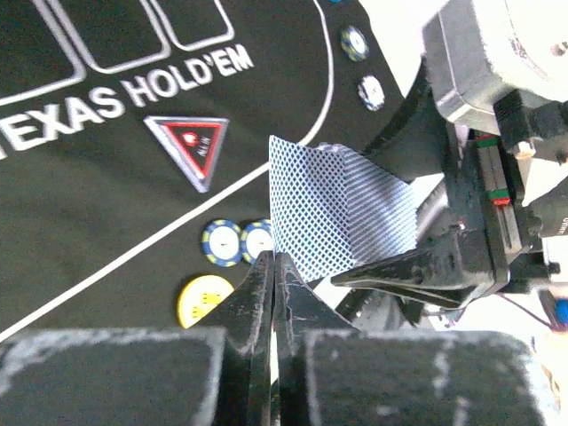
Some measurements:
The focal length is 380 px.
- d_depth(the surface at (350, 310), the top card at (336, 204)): 21.1 cm
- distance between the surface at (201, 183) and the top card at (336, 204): 15.0 cm
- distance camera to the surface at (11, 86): 24.4 cm
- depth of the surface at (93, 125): 27.4 cm
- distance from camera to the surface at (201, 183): 32.0 cm
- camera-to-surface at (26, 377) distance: 3.1 cm
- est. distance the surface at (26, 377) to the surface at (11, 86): 28.1 cm
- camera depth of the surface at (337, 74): 47.1 cm
